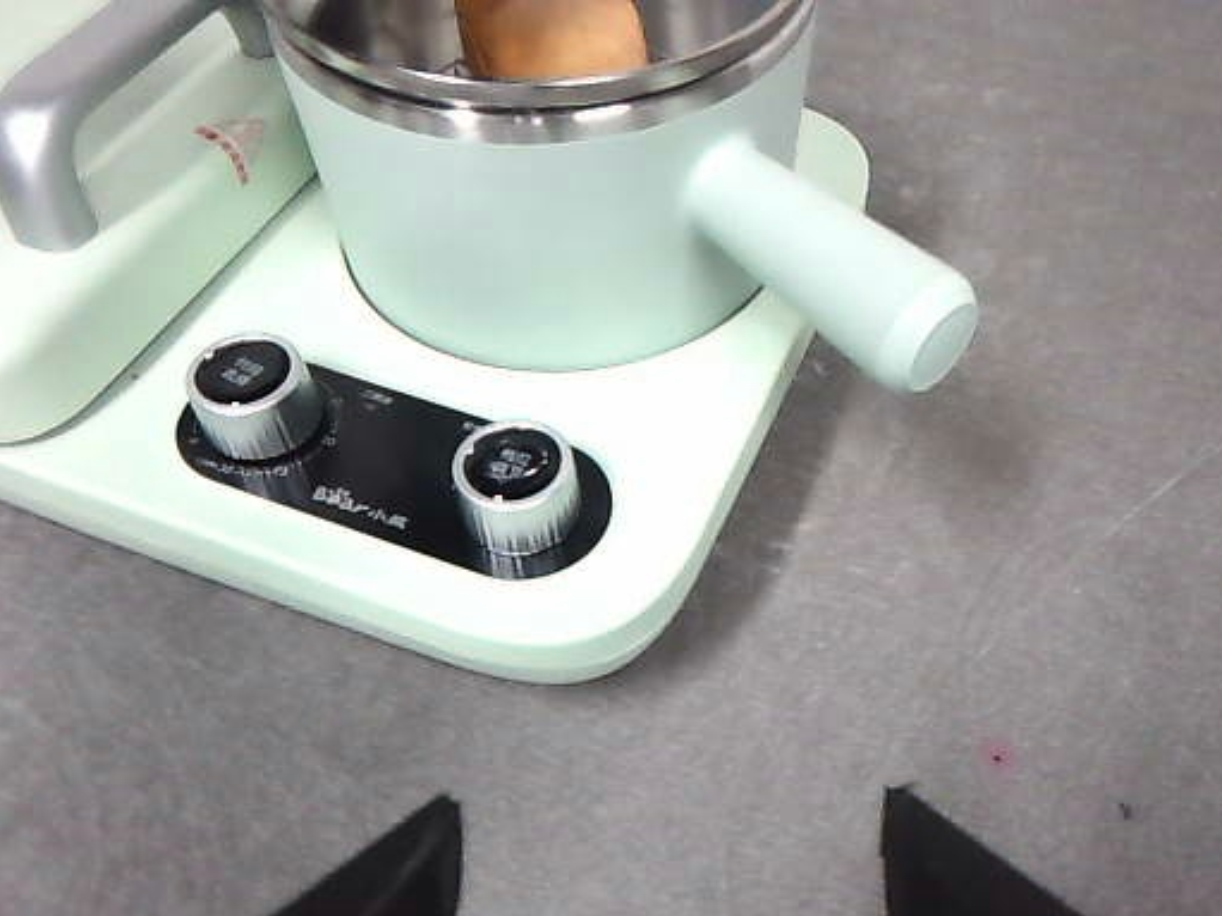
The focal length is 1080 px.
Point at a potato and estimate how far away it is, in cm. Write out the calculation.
Location: (553, 37)
Edges: (462, 40), (644, 40)
Size in pixels = 644 - 462 = 182 px
Physical size: about 5.2 cm
Depth = focal length * physical size / size in pixels = 1080 * 5.2 / 182 = 30.9 cm
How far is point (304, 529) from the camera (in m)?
0.300
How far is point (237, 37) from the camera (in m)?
0.363
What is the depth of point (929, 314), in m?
0.258
